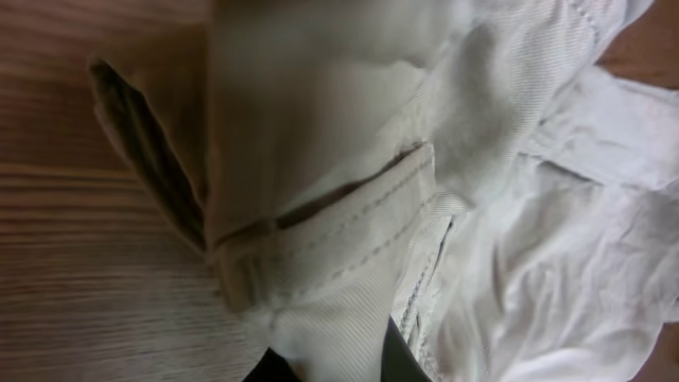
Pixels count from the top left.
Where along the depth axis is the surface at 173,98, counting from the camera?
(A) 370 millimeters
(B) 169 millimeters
(B) 169 millimeters
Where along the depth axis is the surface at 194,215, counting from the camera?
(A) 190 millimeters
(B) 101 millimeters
(A) 190 millimeters
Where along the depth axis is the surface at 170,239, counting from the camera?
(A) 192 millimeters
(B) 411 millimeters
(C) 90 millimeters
(A) 192 millimeters
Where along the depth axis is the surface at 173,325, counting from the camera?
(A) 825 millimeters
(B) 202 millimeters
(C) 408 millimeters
(B) 202 millimeters
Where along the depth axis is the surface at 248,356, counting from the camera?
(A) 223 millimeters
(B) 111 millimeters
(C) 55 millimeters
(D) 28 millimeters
(A) 223 millimeters
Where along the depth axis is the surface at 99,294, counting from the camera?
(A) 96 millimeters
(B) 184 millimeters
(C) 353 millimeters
(B) 184 millimeters
